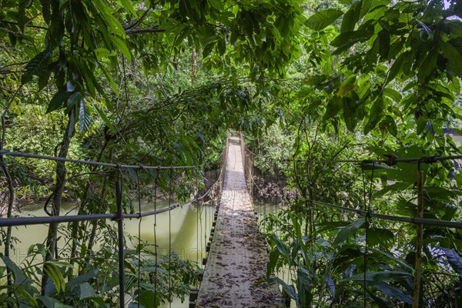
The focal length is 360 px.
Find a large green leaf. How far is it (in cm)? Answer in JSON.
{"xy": [381, 276], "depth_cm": 237.6}
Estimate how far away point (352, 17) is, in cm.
203.2
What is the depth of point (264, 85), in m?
4.77
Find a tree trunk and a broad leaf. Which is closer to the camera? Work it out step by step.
Tree trunk: at (58, 195), depth ≈ 409.5 cm
Broad leaf: at (349, 39), depth ≈ 198.7 cm
Depths: 198.7 < 409.5
Closer to the camera: broad leaf
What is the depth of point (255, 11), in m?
2.61
